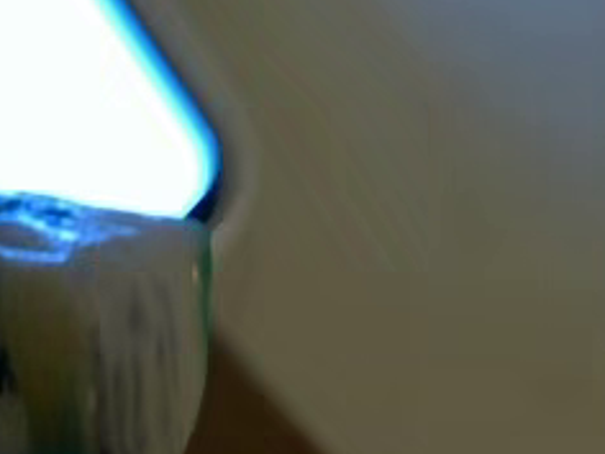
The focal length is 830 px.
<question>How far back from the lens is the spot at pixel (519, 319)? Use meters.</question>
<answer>0.258 meters.</answer>
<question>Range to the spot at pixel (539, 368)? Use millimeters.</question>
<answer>270 millimeters.</answer>
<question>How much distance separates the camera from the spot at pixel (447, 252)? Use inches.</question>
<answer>9.7 inches.</answer>
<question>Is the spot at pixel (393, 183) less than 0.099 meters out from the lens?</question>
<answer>No.</answer>
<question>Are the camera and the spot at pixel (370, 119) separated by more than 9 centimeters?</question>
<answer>Yes.</answer>
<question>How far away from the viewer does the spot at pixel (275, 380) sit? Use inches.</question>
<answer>12.1 inches.</answer>
